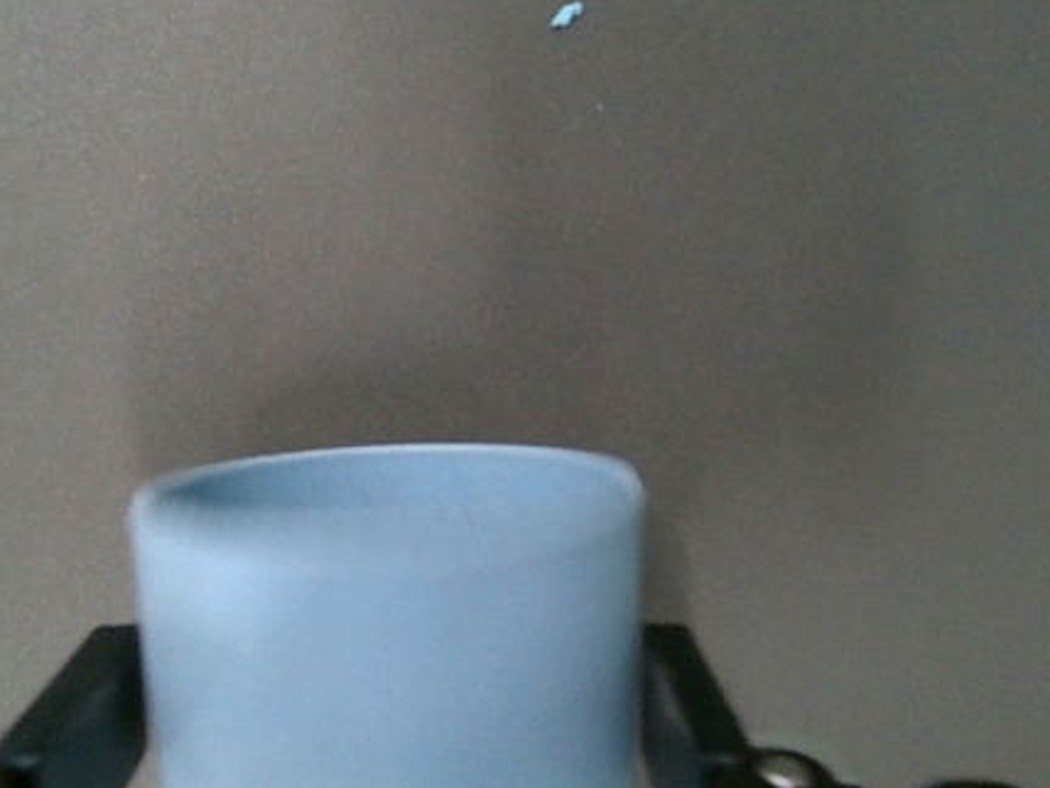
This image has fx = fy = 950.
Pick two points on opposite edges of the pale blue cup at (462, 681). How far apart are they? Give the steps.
Physical size: about 6.9 cm
Edge pixels: (148, 681), (636, 681)
Size in pixels = 636 - 148 = 488 px
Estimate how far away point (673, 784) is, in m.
0.129
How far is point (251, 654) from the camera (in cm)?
11.6
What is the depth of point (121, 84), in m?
0.196
